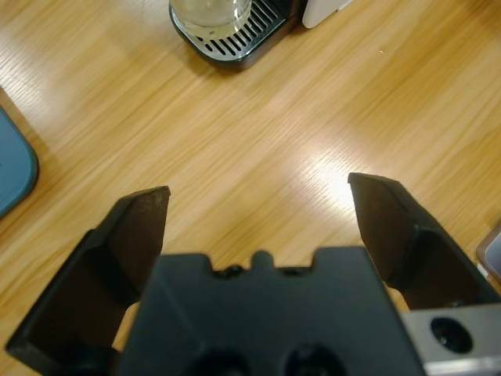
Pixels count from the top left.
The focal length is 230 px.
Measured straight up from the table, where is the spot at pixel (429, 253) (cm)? Roughly 14.7 centimetres.
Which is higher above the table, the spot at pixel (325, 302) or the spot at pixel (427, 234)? The spot at pixel (325, 302).
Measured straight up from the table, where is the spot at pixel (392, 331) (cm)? Roughly 17.8 centimetres.
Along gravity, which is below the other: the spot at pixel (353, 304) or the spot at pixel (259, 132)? The spot at pixel (259, 132).
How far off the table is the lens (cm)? Roughly 21.8 centimetres.
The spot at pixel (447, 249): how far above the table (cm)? Roughly 15.3 centimetres.
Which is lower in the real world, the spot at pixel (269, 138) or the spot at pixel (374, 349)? The spot at pixel (269, 138).
